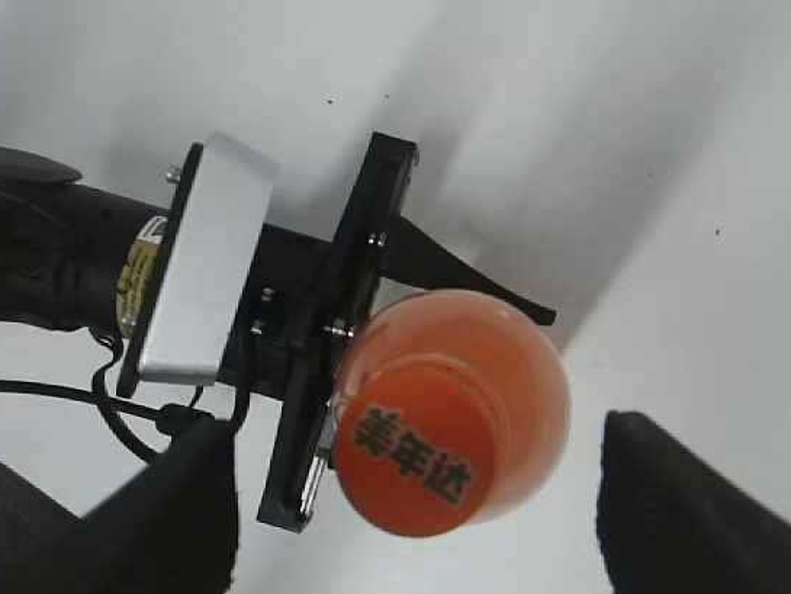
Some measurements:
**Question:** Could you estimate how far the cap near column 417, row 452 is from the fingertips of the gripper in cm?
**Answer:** Roughly 0.4 centimeters.

